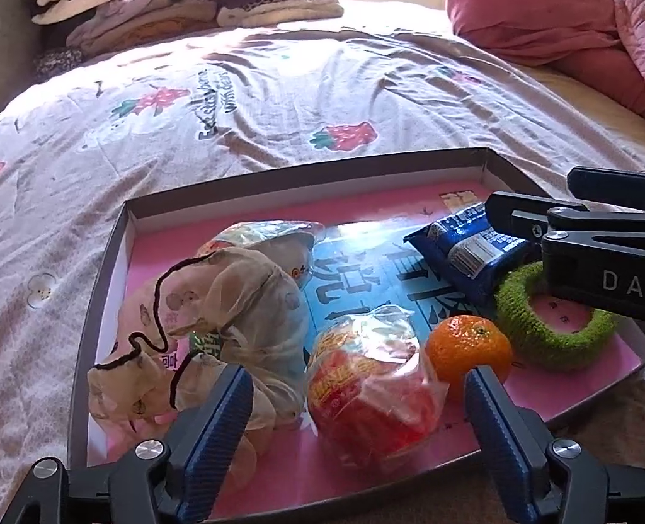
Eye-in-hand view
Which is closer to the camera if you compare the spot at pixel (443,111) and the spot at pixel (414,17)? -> The spot at pixel (443,111)
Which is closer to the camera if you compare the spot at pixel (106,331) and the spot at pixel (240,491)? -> The spot at pixel (240,491)
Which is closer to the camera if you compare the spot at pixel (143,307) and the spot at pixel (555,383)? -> The spot at pixel (143,307)
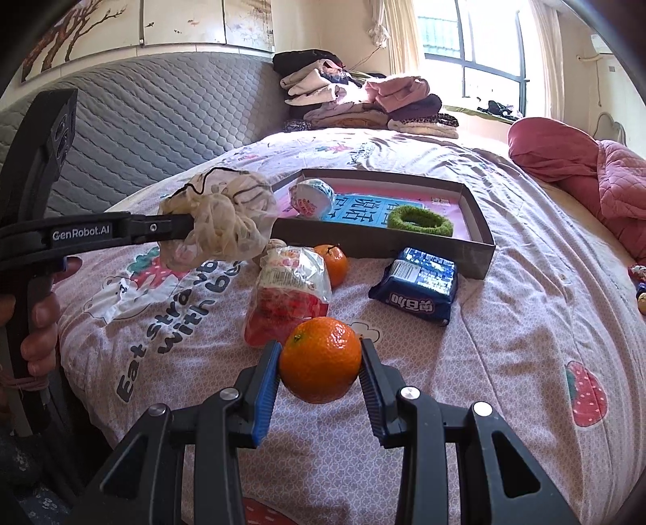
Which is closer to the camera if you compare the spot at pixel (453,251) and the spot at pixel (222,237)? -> The spot at pixel (222,237)
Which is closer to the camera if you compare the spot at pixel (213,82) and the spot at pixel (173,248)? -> The spot at pixel (173,248)
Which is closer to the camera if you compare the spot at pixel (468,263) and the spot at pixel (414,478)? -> The spot at pixel (414,478)
